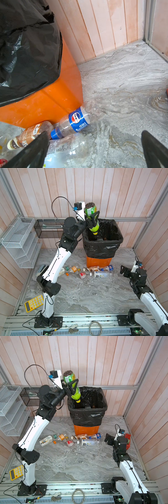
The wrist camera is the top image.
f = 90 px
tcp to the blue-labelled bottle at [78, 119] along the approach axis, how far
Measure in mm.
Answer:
127 millimeters
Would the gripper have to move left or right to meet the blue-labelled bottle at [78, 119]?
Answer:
left
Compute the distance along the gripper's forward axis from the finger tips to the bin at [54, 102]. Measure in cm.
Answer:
14.2 centimeters
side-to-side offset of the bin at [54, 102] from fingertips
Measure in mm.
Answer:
104 millimeters left
